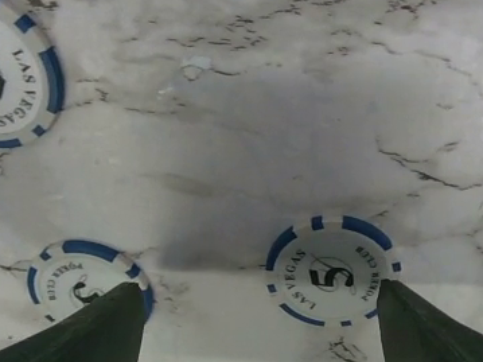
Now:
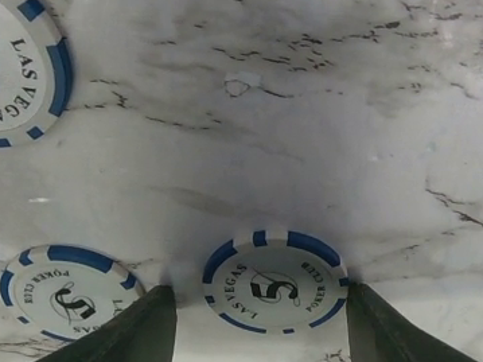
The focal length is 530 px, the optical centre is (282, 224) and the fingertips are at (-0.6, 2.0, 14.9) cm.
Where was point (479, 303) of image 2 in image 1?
[467, 272]
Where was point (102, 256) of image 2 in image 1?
[109, 248]
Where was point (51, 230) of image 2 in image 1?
[64, 225]
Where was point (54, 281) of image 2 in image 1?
[70, 275]
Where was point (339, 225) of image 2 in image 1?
[309, 196]
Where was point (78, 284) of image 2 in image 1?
[91, 276]
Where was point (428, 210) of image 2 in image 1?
[387, 172]
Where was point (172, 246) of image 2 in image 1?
[167, 233]
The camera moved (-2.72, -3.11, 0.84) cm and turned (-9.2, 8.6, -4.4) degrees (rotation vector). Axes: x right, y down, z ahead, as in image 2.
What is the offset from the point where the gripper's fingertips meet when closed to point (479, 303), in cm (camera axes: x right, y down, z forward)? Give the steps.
Match in image 1: (467, 272)
Lens distortion: small
Without the rotation = (467, 272) rotated by (9.2, -8.6, 4.4) degrees = (380, 197)
Parallax in y = 197 - 303 = -106 px
Pixels from centre = 197 - 224 = -27 px
Depth = (focal length × move down - pixels from centre × move ahead) / parallax = (530 × (-3.11) - (-27) × 0.84) / (-106) = (-1648.3 - (-22.68)) / (-106) = -1625.62 / (-106) = 15.3 cm
Right of the camera = (x - centre x) × depth / focal length = (479 - 282) × 15.3 / 530 = 5.7 cm
Down from the camera = (y - centre y) × depth / focal length = (303 - 224) × 15.3 / 530 = 2.3 cm
Offset = (right, down, depth) - fingertips = (5.7, 2.3, 15.3) - (-0.6, 2.0, 14.9) = (6.3, 0.3, 0.4) cm
Between the fingers? no
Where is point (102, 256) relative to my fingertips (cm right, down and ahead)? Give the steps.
Match in image 1: (109, 248)
Lens distortion: small
Without the rotation = (109, 248) rotated by (9.2, -8.6, 4.4) degrees = (16, 144)
Parallax in y = 144 - 256 = -112 px
Pixels from centre = 144 - 224 = -80 px
Depth = (focal length × move down - pixels from centre × move ahead) / parallax = (530 × (-3.11) - (-80) × 0.84) / (-112) = (-1648.3 - (-67.2)) / (-112) = -1581.1 / (-112) = 14.1 cm
Right of the camera = (x - centre x) × depth / focal length = (102 - 282) × 14.1 / 530 = -4.8 cm
Down from the camera = (y - centre y) × depth / focal length = (256 - 224) × 14.1 / 530 = 0.9 cm
Offset = (right, down, depth) - fingertips = (-4.8, 0.9, 14.1) - (-0.6, 2.0, 14.9) = (-4.2, -1.1, -0.8) cm
Between the fingers? maybe
